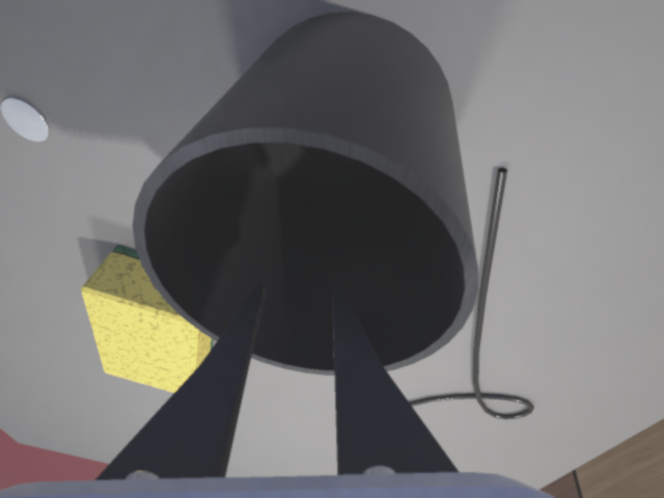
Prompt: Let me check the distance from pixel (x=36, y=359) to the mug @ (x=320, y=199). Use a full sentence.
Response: Measured in 3D, the distance from pixel (x=36, y=359) to the mug @ (x=320, y=199) is 38 cm.

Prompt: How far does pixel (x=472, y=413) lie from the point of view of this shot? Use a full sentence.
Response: Judging by eye, pixel (x=472, y=413) is 32 cm from the camera.

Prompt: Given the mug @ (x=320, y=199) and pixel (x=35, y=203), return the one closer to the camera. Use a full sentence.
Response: Between pixel (x=35, y=203) and the mug @ (x=320, y=199), the nearer to the camera turns out to be the mug @ (x=320, y=199).

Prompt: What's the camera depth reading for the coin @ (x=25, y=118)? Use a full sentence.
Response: The distance between the lens and the coin @ (x=25, y=118) is 19 cm.

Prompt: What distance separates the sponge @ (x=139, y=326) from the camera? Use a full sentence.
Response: The camera is separated from the sponge @ (x=139, y=326) by 24 cm.

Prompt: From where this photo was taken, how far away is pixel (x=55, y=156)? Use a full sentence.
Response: In camera coordinates, pixel (x=55, y=156) has a depth of 21 cm.

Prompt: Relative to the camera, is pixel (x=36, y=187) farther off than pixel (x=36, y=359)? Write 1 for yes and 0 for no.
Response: 0

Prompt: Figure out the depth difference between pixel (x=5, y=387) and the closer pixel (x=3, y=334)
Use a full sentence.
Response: Subtracting the depth of pixel (x=3, y=334) from that of pixel (x=5, y=387) gives 10 cm.

